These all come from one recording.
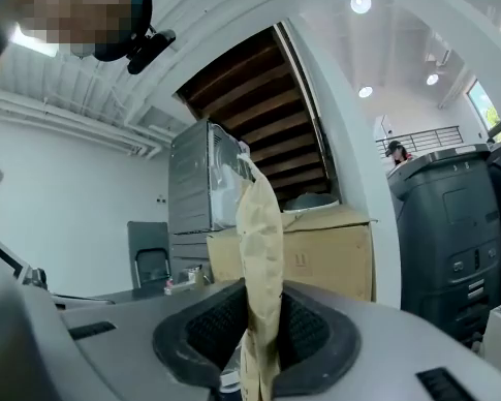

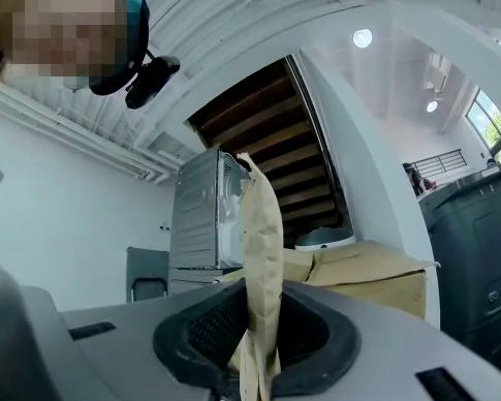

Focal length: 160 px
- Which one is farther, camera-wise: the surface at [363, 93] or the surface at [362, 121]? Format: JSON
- {"value": "surface at [363, 93]"}
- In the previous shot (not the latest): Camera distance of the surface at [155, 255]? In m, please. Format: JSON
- {"value_m": 2.08}
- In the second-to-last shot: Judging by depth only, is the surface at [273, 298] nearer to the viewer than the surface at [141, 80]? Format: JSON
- {"value": true}
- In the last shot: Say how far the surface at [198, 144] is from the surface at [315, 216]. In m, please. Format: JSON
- {"value_m": 1.93}
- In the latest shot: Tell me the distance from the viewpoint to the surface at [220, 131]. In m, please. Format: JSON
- {"value_m": 1.83}
